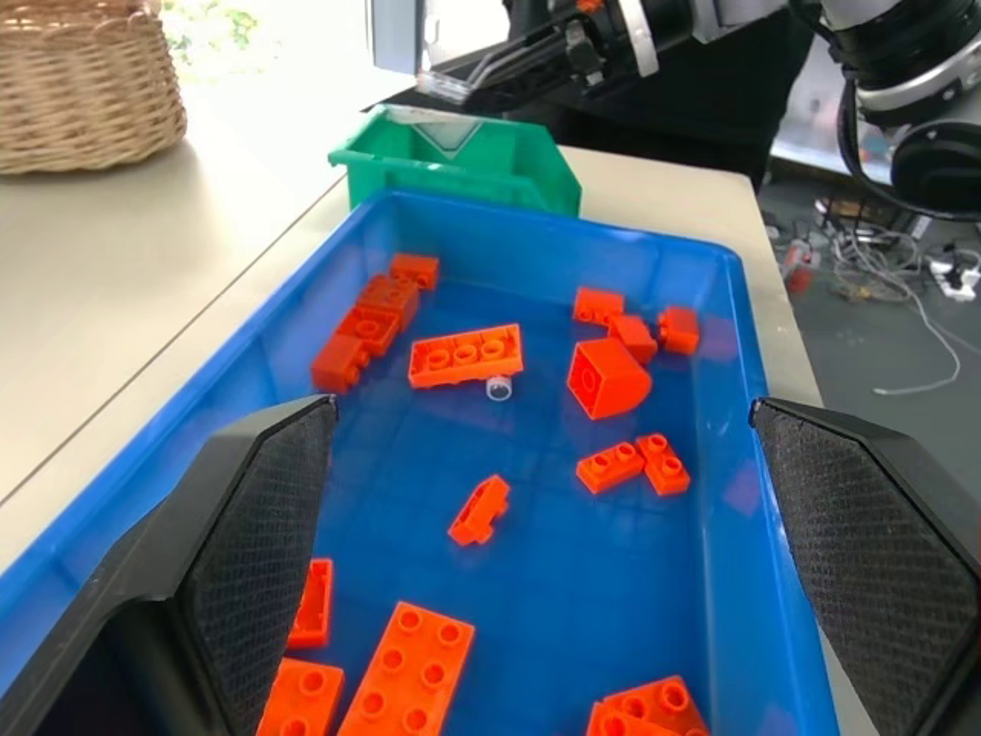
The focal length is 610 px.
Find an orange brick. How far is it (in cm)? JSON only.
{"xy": [618, 463], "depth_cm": 28.1}
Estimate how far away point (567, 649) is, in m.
0.221
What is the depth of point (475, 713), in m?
0.202
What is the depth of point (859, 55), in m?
0.333
